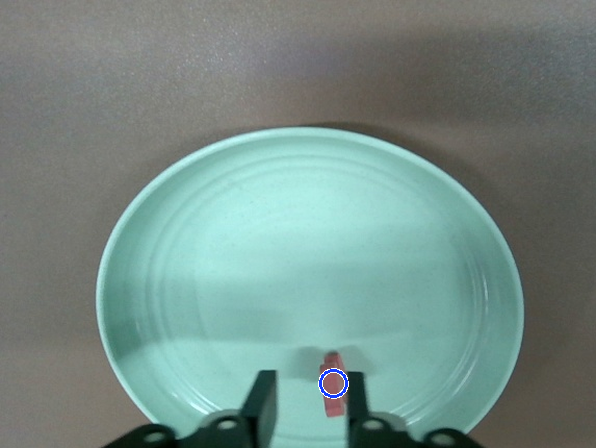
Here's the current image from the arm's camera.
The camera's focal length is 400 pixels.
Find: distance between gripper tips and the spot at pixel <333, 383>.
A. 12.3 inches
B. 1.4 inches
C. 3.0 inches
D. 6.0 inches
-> B
